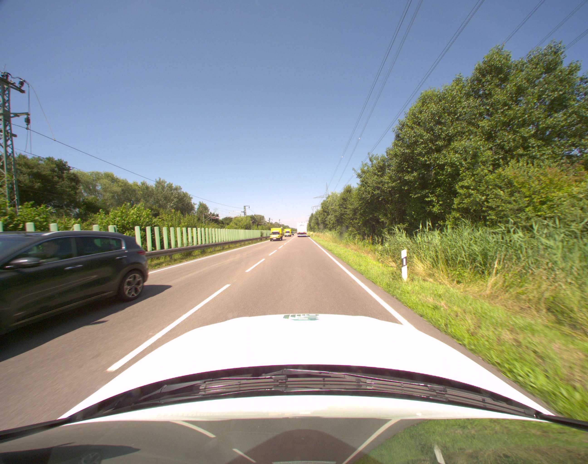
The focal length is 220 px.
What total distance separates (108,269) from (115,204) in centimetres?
6148

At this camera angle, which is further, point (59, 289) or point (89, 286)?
point (89, 286)

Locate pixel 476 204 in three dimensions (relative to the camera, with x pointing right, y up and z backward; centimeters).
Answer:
(790, 114, -974)

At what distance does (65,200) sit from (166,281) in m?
44.7

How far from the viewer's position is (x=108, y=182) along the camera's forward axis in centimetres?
5177

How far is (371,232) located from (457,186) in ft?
40.5

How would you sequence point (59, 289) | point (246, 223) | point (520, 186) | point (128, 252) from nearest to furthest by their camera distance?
point (59, 289), point (128, 252), point (520, 186), point (246, 223)

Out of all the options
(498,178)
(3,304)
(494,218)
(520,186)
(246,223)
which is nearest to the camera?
(3,304)

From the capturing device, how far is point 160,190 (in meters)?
64.2

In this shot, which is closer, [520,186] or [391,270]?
[391,270]

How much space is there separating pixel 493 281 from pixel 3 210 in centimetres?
1665

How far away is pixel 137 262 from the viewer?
532 centimetres

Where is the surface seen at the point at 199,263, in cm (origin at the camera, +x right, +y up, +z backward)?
(-507, -165, -1129)

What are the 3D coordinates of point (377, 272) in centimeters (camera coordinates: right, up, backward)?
(264, -137, -734)

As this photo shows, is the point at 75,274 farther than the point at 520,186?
No

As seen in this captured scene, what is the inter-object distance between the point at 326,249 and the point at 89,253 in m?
15.7

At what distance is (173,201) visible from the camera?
68.8m

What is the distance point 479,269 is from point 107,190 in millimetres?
65569

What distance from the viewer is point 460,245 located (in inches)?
270

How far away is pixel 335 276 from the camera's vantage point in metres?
7.41

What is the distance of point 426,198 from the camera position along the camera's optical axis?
10.6 metres

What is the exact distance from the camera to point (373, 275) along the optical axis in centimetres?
700

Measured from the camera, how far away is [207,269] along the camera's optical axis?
30.2 feet
